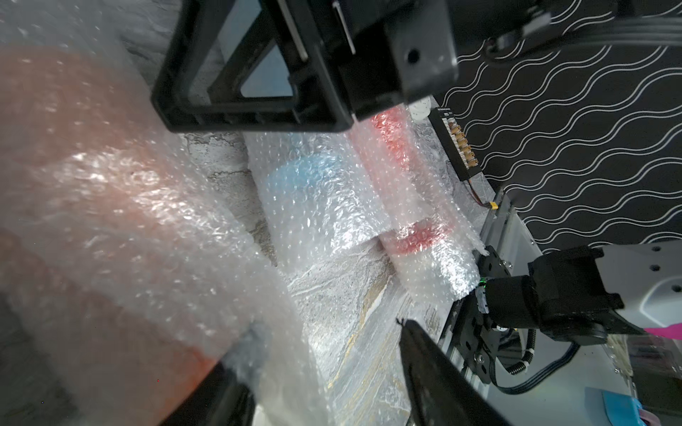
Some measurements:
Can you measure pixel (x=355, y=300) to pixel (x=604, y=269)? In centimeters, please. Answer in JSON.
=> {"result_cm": 25.9}
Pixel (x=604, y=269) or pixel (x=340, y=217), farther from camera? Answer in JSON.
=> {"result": "pixel (x=604, y=269)"}
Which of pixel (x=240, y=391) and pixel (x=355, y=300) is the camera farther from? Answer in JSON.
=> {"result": "pixel (x=355, y=300)"}
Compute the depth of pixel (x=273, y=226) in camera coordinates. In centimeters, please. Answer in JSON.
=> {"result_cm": 19.1}
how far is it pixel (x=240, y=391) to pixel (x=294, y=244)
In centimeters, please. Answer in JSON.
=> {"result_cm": 10.9}
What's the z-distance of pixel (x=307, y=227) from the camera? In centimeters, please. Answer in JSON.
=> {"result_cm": 17.9}
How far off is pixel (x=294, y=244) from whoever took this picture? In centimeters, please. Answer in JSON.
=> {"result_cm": 18.1}
